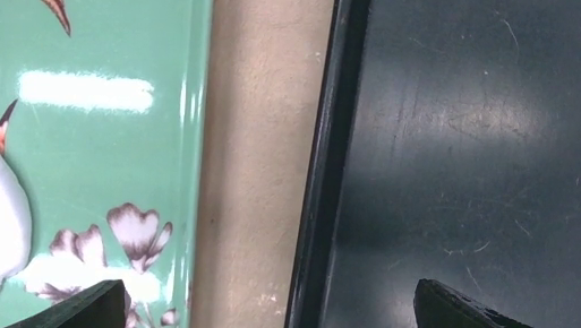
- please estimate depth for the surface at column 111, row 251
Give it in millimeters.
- 220mm
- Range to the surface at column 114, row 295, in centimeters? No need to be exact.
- 13cm
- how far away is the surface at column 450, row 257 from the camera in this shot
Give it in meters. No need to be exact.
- 0.22m
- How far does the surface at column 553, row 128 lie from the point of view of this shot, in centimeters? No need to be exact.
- 21cm
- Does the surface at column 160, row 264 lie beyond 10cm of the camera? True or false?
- true
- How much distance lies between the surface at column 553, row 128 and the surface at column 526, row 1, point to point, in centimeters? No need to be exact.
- 5cm
